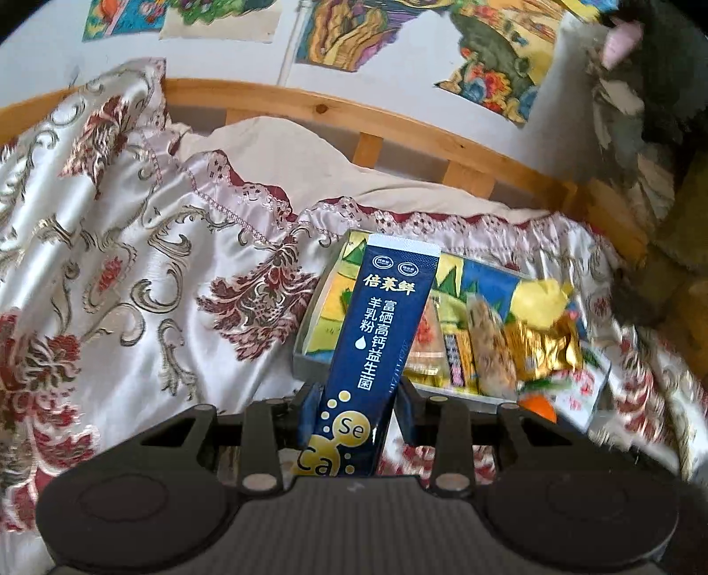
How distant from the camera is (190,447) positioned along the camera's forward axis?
6.8cm

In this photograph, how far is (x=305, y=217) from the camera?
1.501ft

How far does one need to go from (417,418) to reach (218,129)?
0.58m

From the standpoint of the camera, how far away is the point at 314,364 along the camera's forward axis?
275 mm

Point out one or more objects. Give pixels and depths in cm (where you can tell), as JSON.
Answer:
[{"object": "grey snack tray", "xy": [305, 354]}, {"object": "long dark-blue milk-powder sachet", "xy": [376, 335], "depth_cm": 15.2}, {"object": "mandarin", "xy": [538, 406]}]

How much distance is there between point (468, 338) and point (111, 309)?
0.36 meters

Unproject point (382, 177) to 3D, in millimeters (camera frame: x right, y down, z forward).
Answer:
(47, -236, 564)

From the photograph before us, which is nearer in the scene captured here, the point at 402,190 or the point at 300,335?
the point at 300,335

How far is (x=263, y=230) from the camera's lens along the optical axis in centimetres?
43.1

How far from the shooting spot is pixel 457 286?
455 mm

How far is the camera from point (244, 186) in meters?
0.44

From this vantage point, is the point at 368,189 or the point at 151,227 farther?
the point at 368,189

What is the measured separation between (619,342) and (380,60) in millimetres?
667

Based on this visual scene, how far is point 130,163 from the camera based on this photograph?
350mm

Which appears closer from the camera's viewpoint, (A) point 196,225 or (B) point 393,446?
(B) point 393,446

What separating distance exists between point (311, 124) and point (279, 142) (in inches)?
3.48

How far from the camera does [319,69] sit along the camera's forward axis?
527 millimetres

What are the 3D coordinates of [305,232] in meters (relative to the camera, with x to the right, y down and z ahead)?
(-0.070, -0.101, 0.432)
